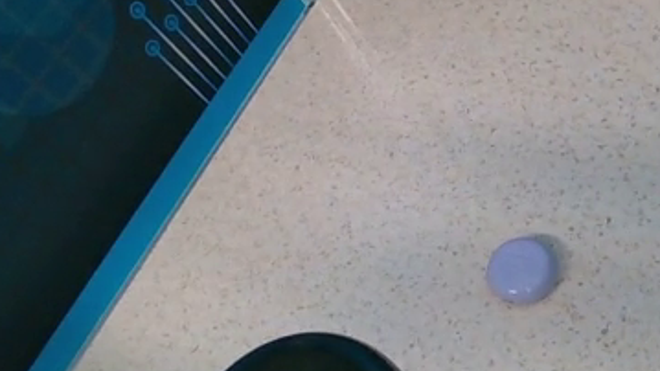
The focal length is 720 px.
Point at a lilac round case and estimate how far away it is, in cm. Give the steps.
Pixel: (524, 270)
Edge pixels: (488, 269), (559, 269)
Size in the image = 559 - 488 = 71 px
True size ≈ 4.9 cm
Depth = focal length * true size / size in the image = 720 * 4.9 / 71 = 49.7 cm
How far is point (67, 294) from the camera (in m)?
0.75
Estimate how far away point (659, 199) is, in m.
0.50
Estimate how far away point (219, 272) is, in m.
0.67
